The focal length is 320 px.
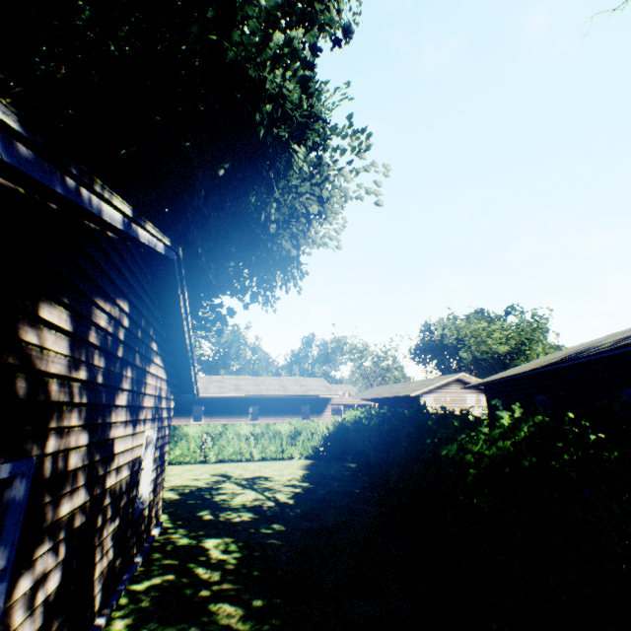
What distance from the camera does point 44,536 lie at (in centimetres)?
306

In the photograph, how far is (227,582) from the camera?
19.3ft

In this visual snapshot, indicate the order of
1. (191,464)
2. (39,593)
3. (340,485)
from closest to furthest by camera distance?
(39,593) < (340,485) < (191,464)

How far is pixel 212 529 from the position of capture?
333 inches

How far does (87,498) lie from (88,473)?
32 centimetres

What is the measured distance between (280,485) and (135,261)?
11.6m

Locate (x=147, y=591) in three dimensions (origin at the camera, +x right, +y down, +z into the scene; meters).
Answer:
(-2.98, 4.89, 5.60)

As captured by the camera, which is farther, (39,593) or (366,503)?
(366,503)

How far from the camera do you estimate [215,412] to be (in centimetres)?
2911

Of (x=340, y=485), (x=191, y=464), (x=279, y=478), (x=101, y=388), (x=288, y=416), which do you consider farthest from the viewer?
(x=288, y=416)

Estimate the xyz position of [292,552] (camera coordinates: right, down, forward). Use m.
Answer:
(-0.52, 5.32, 7.07)

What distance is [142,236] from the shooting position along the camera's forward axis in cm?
373

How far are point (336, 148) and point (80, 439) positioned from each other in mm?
15380

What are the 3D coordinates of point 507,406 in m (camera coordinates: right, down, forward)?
(10.71, 5.09, 17.62)

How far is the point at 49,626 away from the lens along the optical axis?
3264mm

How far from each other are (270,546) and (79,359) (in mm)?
6469

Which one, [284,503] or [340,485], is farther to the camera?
[340,485]

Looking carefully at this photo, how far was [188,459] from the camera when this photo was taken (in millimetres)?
18625

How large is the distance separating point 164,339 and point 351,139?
14.2m

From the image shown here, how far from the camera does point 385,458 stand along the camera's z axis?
851 centimetres

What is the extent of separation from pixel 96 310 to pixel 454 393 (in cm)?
3472

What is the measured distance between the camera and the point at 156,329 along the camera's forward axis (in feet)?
22.3

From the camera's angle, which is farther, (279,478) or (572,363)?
(279,478)
